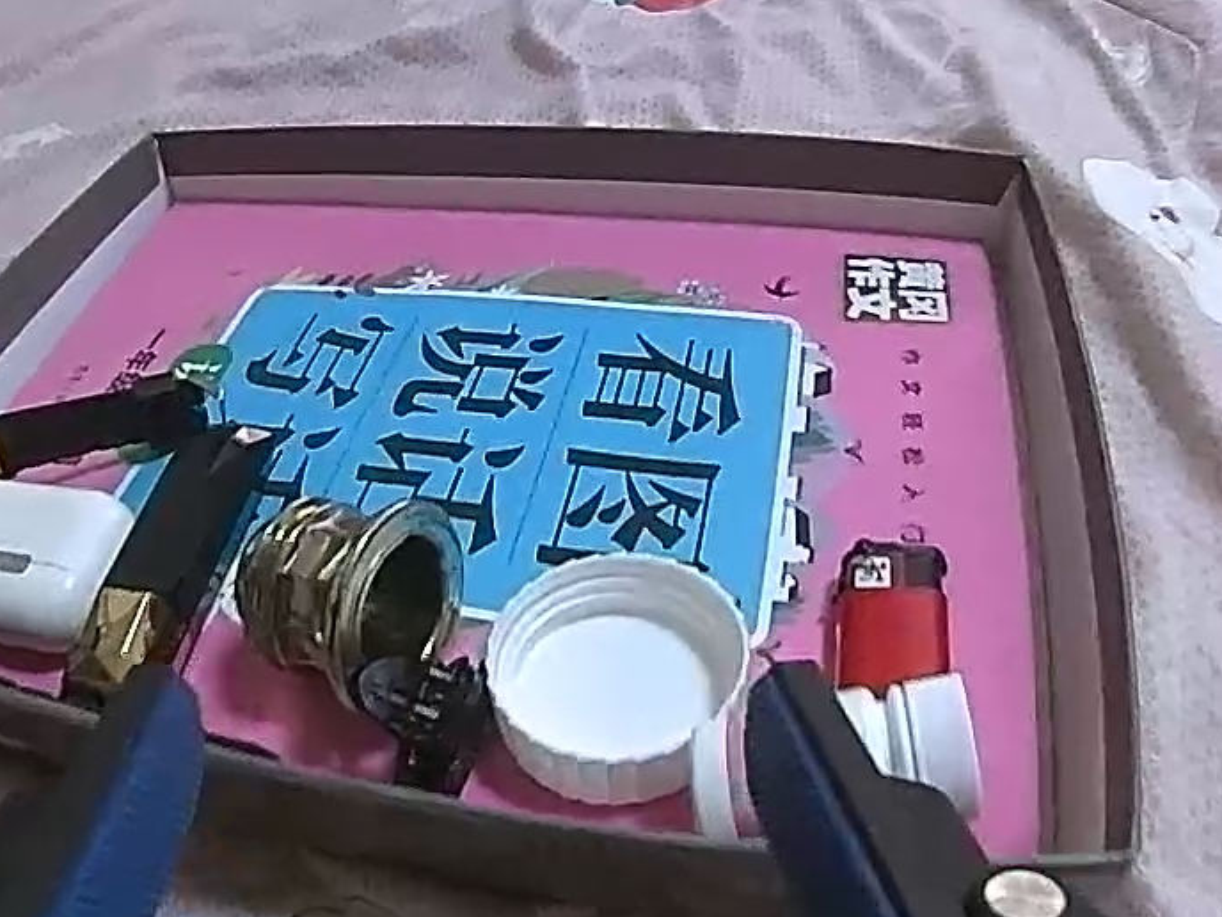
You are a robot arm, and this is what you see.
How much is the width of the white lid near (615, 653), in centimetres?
The white lid near (615, 653): about 4.9 centimetres.
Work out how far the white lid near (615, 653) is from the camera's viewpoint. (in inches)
The depth is 8.1 inches.
